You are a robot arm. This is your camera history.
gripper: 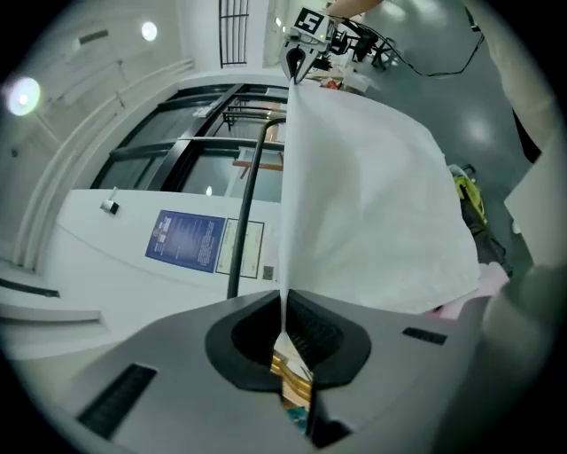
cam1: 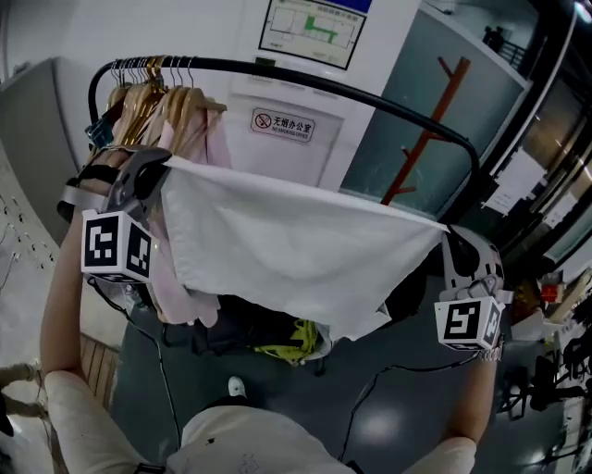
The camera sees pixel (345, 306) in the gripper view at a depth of 72 millimetres.
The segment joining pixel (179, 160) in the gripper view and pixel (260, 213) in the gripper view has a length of 1255 millimetres.
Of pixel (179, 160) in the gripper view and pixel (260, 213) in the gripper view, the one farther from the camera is pixel (179, 160) in the gripper view.
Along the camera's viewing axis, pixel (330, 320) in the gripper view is 62 millimetres out.
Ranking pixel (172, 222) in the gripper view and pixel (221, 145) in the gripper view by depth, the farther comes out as pixel (221, 145) in the gripper view.
